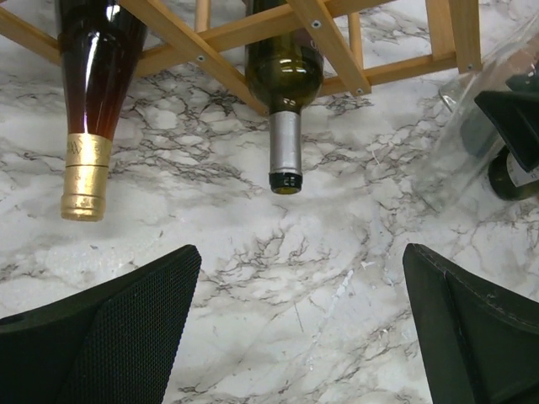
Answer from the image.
For a loop over y counting down from height-1 in top-left-origin pixel coordinates, which is reached first, the brown bottle at (x=103, y=33) or the gold cap at (x=82, y=206)? Answer: The gold cap
Would the brown bottle at (x=103, y=33) have to move rightward in the picture to reach its centre? Answer: Yes
With the camera turning rightward, would whatever is at the centre of the current view leave the shot earlier or later than the gold cap at (x=82, y=206)? Answer: Later
Would at least one of these be false in the camera view: 'the gold cap at (x=82, y=206) is left of the gripper', 'the gripper is right of the gold cap at (x=82, y=206)'? Answer: No
